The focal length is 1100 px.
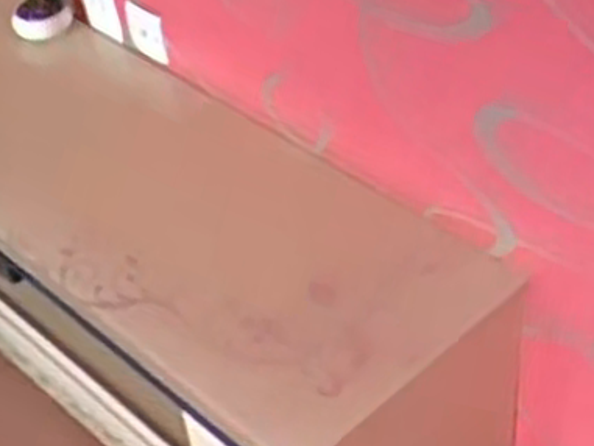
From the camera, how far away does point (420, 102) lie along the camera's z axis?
1.588 metres

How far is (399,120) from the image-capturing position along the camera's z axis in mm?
1641

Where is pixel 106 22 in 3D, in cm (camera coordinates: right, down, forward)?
(-28.6, -30.2, 169.1)

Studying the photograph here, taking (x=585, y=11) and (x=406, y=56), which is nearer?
(x=585, y=11)

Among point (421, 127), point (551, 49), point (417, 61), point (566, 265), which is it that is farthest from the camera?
point (421, 127)

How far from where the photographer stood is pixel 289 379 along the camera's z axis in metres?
1.242

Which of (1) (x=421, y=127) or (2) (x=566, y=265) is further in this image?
(1) (x=421, y=127)

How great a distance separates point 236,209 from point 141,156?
13.5 centimetres

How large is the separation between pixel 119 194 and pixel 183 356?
0.242m

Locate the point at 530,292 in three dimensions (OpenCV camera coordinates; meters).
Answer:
(0.277, 0.082, 1.284)

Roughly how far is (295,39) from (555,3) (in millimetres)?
465

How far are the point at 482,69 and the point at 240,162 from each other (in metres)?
0.346

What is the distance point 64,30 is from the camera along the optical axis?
1.686m

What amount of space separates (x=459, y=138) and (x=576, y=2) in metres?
0.408

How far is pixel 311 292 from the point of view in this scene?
55.12 inches

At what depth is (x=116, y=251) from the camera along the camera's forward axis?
1397mm

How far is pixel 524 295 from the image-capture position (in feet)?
4.233

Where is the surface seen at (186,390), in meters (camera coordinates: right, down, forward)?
(-0.121, 0.185, 1.215)

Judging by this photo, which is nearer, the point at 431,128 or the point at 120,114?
the point at 120,114

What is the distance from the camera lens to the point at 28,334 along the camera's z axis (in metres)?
1.598

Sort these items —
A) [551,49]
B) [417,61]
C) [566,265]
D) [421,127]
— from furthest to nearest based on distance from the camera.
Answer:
[421,127], [417,61], [551,49], [566,265]

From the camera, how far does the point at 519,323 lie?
4.382 ft

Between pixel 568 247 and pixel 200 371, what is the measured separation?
16.97 inches
